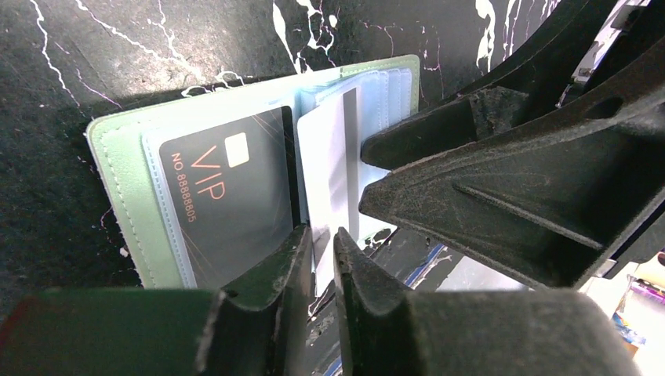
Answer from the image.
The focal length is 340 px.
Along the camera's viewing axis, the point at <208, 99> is 4.3 inches out.
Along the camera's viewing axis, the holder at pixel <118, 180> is 3.8 inches out.
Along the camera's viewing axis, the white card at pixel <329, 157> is 5.9 inches out.
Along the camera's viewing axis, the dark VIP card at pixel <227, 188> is 4.8 inches out.
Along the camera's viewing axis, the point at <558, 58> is 5.5 inches out.
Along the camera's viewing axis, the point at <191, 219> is 4.6 inches out.
